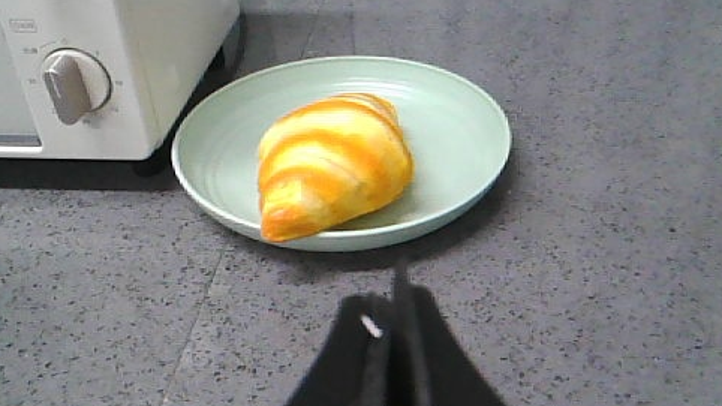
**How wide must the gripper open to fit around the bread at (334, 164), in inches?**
About 3.1 in across.

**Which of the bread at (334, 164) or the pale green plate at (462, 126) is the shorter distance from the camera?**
That's the bread.

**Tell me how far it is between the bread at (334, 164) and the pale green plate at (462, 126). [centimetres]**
approx 13.0 cm

